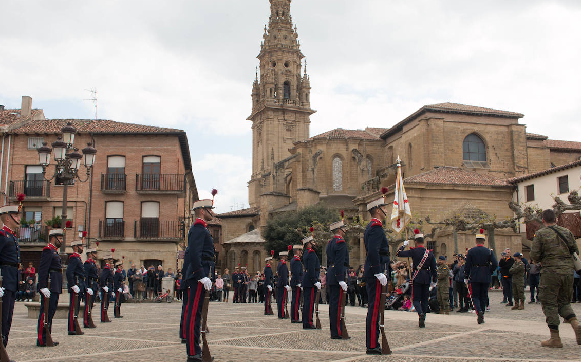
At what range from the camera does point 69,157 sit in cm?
1623

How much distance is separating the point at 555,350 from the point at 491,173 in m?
42.9

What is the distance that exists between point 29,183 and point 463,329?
3065cm

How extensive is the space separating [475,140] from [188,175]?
24.3 meters

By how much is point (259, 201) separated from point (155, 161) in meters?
39.6

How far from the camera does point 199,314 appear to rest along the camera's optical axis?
284 inches

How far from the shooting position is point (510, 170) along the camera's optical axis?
160 ft

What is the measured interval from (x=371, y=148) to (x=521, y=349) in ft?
179

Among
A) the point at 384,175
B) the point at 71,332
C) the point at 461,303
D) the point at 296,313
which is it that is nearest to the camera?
the point at 71,332

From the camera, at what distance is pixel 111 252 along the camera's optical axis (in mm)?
15745

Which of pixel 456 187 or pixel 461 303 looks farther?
pixel 456 187

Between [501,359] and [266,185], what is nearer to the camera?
[501,359]

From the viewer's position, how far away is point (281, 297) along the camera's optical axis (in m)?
15.8

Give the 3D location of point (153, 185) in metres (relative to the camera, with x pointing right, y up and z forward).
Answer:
(-8.34, -0.30, 35.41)

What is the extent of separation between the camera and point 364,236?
27.5ft

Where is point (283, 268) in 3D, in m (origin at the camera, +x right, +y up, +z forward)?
(-0.18, -2.33, 15.56)

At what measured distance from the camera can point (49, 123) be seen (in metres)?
36.8

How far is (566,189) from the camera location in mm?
34458

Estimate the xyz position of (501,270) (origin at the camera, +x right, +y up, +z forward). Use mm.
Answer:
(6309, -2679, 17705)

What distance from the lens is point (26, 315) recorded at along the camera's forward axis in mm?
16668

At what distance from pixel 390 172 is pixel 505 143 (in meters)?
11.1

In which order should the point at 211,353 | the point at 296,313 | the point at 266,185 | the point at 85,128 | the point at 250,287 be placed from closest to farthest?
the point at 211,353 → the point at 296,313 → the point at 250,287 → the point at 85,128 → the point at 266,185

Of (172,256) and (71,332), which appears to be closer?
(71,332)
